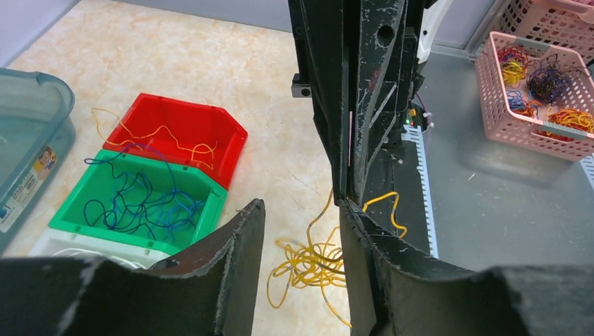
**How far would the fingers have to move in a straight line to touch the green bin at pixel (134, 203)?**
~388mm

